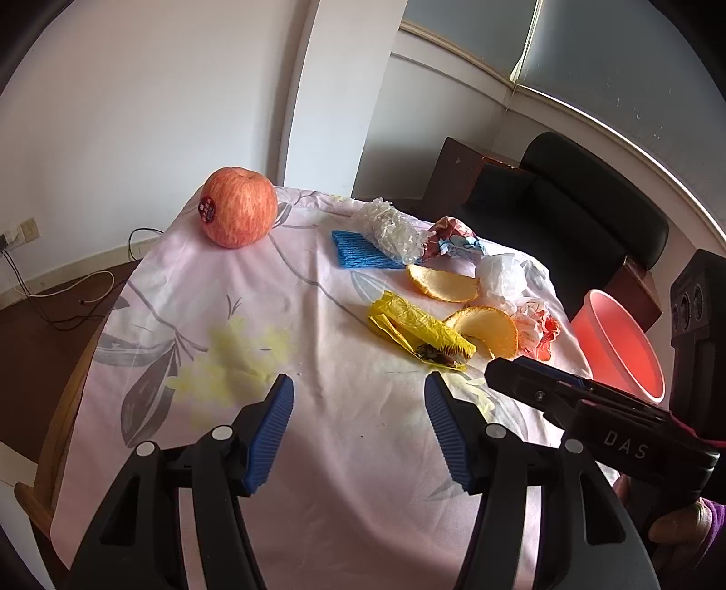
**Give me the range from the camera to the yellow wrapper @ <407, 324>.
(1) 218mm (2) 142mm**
1

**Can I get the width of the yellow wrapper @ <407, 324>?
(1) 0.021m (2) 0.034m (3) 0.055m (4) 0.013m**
2

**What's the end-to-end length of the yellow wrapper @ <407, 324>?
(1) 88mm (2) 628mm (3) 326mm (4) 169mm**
1

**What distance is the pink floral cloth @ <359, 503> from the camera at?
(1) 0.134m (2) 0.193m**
1

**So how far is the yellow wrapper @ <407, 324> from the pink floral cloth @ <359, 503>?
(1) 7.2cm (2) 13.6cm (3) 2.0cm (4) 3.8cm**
2

